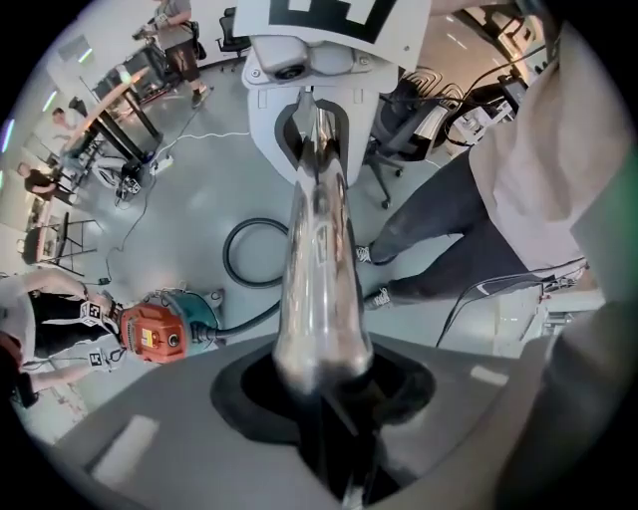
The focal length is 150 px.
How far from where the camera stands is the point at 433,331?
89.1 centimetres

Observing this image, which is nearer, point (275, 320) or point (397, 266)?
point (275, 320)

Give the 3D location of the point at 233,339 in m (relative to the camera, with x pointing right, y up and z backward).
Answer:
(-0.497, -0.468, -0.716)

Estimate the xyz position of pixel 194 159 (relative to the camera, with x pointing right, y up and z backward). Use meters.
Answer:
(-1.031, 0.785, -0.881)

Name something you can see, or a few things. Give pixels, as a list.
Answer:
- chrome wand tube (320,249)

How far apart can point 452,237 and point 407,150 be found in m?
0.944

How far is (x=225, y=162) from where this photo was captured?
91.0 centimetres

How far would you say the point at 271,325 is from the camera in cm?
76.4

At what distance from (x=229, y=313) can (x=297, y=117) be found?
167.7 centimetres

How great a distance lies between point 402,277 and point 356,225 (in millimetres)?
459

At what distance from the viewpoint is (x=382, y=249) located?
0.777 metres

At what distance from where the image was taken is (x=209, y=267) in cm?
77.0

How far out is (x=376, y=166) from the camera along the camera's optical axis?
2.979 ft

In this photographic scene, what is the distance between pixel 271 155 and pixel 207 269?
0.926 meters

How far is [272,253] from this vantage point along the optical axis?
838mm

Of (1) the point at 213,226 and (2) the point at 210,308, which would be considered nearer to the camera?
(2) the point at 210,308

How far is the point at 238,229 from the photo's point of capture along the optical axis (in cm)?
80.2

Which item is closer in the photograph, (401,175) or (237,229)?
(237,229)
